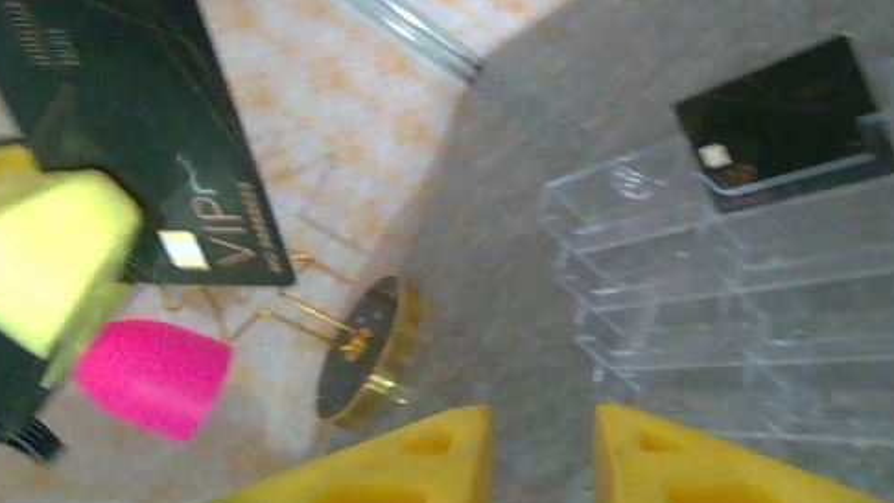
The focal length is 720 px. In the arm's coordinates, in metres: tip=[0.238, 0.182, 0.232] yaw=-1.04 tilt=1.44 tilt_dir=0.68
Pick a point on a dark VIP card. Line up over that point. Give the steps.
Dark VIP card: at (80, 13)
Spot straight below the gripper: below the image
Gap right in the image ≈ -0.039 m
Gap up in the image ≈ 0.075 m
Image right, in the arm's axes = (cos(yaw), sin(yaw)) = (cos(-1.04), sin(-1.04)) = (0.506, -0.862)
Image up, in the arm's axes = (-sin(yaw), cos(yaw)) = (0.862, 0.506)
Move = gap right * image right + gap up * image up = -0.039 * (0.506, -0.862) + 0.075 * (0.862, 0.506) = (0.045, 0.072) m
New position = tip + move = (0.238, 0.182) + (0.045, 0.072) = (0.283, 0.254) m
Distance to move = sqrt(0.045^2 + 0.072^2) = 0.085 m
Lined up to begin with (within 0.02 m)? 0.085 >= 0.02, so no
